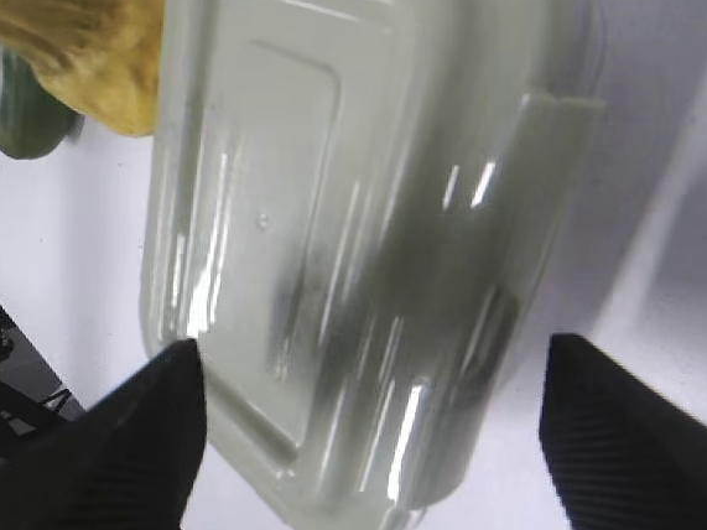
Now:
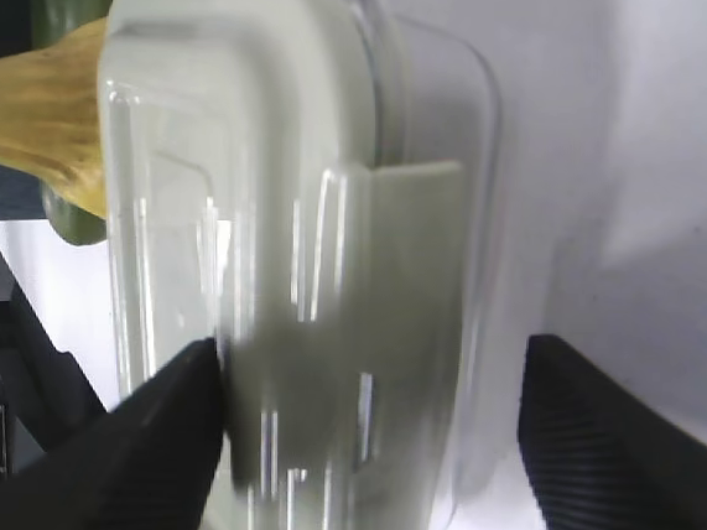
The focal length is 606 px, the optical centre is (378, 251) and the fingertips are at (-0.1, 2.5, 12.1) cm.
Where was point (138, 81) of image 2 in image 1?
out of view
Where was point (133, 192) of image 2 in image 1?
[208, 81]
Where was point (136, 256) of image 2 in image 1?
[199, 150]
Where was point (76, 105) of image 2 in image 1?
out of view
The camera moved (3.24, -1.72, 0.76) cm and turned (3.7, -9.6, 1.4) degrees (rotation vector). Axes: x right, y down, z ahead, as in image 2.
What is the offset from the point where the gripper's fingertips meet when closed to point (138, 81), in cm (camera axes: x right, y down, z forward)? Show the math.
Match in image 1: out of view, so can't triangulate
Estimated depth ≈ 11.3 cm
Right of the camera = (x − centre x) × depth / focal length = (138 − 378) × 11.3 / 606 = -4.5 cm
Down from the camera = (y − centre y) × depth / focal length = (81 − 251) × 11.3 / 606 = -3.2 cm
Offset = (right, down, depth) − fingertips = (-4.5, -3.2, 11.3) − (-0.1, 2.5, 12.1) = (-4.4, -5.7, -0.8) cm
Between the fingers? no
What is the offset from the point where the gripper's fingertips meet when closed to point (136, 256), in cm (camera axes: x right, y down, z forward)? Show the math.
Match in image 1: (199, 150)
Lens distortion: small
With the camera's turn undone = (199, 150) rotated by (-3.7, 9.6, -1.4) degrees = (304, 196)
Shift in x = 304 − 136 = 168 px
Pixels from centre = 304 − 378 = -74 px
Depth = (focal length × move right − pixels from centre × move ahead) / shift = (606 × 3.24 − (-74) × 0.76) / 168 = (1963.44 − (-56.24)) / 168 = 2019.68 / 168 = 12.0 cm
Right of the camera = (x − centre x) × depth / focal length = (136 − 378) × 12.0 / 606 = -4.8 cm
Down from the camera = (y − centre y) × depth / focal length = (256 − 251) × 12.0 / 606 = 0.1 cm
Offset = (right, down, depth) − fingertips = (-4.8, 0.1, 12.0) − (-0.1, 2.5, 12.1) = (-4.7, -2.4, -0.1) cm
Between the fingers? no
